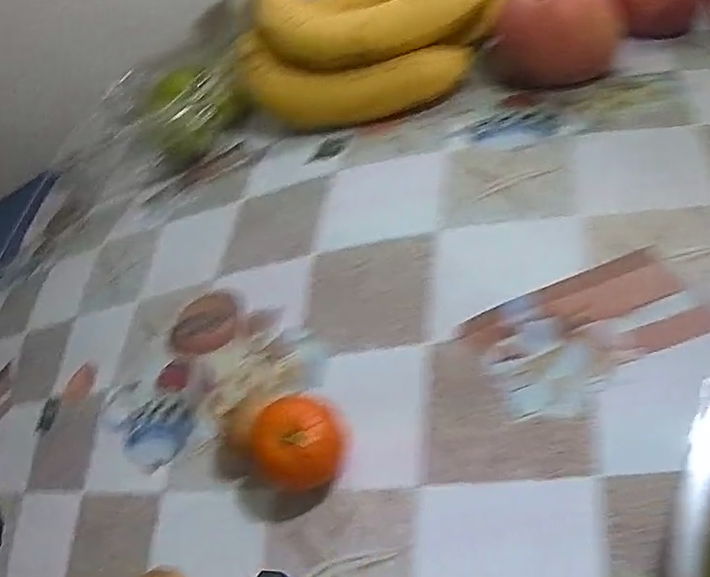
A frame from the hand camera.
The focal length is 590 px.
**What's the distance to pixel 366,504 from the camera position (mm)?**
about 215 mm

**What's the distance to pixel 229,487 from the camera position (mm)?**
about 249 mm

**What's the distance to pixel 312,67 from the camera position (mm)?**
about 381 mm

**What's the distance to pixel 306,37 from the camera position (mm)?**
about 358 mm

